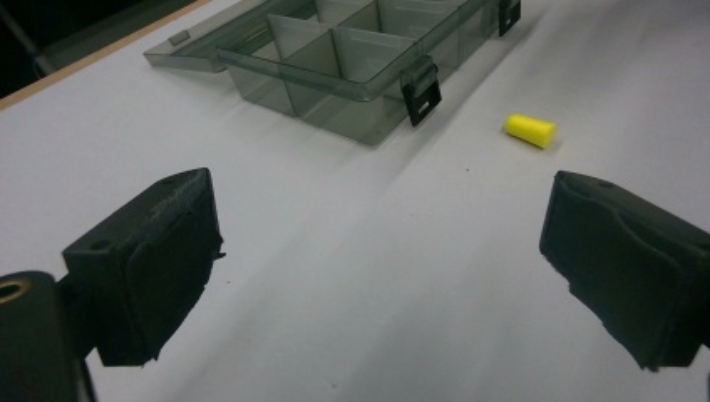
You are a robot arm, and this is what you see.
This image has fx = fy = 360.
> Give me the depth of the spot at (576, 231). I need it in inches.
approximately 2.8in
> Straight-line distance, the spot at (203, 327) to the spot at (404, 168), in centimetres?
approximately 12.1cm
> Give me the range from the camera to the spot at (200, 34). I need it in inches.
approximately 14.3in
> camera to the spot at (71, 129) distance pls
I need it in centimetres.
approximately 28.6cm
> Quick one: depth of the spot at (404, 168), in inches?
approximately 7.6in
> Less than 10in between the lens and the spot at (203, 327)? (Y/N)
Y
